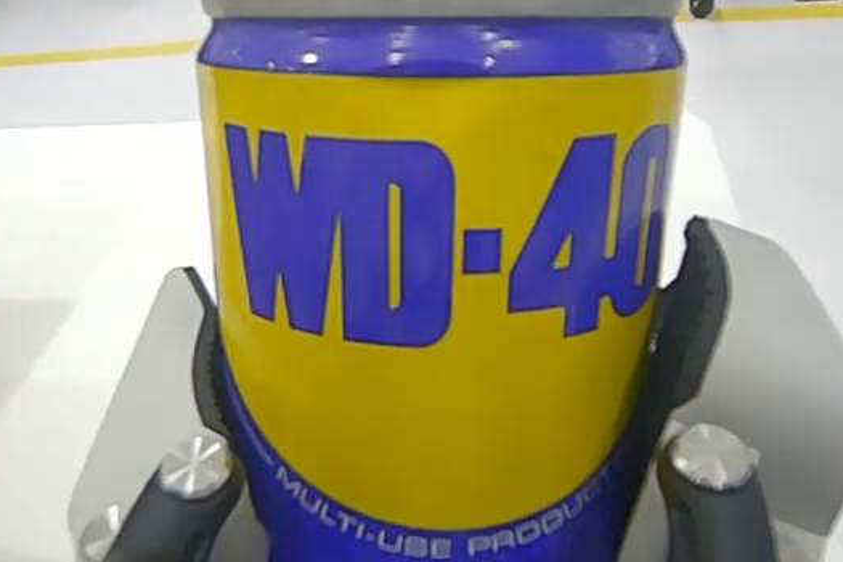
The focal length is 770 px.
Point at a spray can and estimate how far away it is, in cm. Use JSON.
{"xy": [440, 84], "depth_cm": 7.6}
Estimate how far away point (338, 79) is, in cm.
7.7
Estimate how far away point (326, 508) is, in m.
0.094
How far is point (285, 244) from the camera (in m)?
0.085
